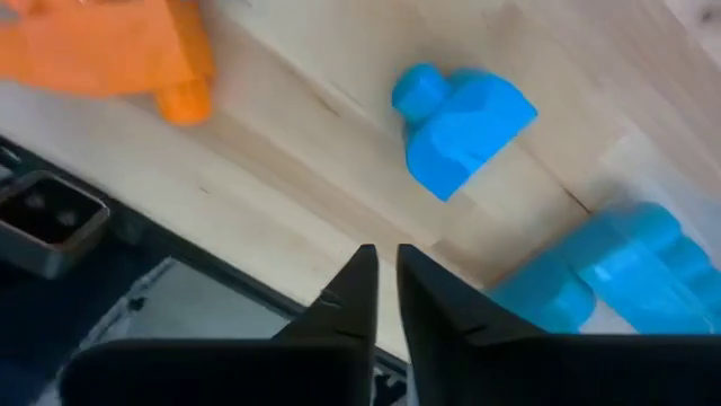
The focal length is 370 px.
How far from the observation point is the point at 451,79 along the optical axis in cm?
18.1

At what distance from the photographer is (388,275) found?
258mm

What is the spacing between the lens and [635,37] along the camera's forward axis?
0.182m

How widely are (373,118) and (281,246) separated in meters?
0.107

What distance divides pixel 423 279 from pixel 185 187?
0.643 ft

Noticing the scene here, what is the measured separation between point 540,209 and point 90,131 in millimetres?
277

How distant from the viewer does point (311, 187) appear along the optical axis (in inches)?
8.96

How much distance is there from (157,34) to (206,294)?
181 millimetres

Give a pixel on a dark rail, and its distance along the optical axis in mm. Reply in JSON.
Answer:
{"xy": [194, 250], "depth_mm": 252}

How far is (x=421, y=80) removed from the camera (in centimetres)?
17.2

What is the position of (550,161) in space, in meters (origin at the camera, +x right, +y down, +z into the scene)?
(0.112, -0.023, 0.214)

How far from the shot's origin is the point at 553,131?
0.206 metres

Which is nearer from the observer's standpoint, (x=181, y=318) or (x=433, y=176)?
(x=433, y=176)

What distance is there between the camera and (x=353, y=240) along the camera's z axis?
0.803 ft

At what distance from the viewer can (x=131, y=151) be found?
220 mm

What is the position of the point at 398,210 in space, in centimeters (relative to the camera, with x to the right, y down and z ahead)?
(2.5, 0.6, 23.3)

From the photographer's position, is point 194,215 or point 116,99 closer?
point 116,99

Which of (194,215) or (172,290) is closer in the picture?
(194,215)
